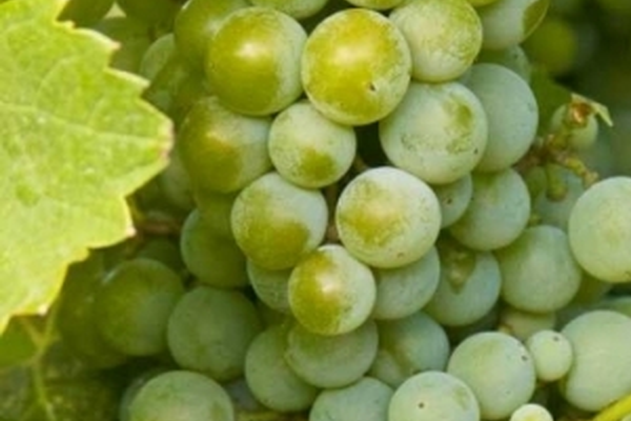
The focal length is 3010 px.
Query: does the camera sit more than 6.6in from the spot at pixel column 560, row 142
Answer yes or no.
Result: Yes
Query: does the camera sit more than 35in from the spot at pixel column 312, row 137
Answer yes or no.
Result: No
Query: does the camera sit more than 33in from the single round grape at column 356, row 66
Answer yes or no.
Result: No
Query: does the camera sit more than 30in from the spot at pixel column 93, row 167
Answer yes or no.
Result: No
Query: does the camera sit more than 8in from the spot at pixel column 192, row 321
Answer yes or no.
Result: Yes
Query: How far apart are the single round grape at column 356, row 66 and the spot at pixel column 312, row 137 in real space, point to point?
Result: 11mm
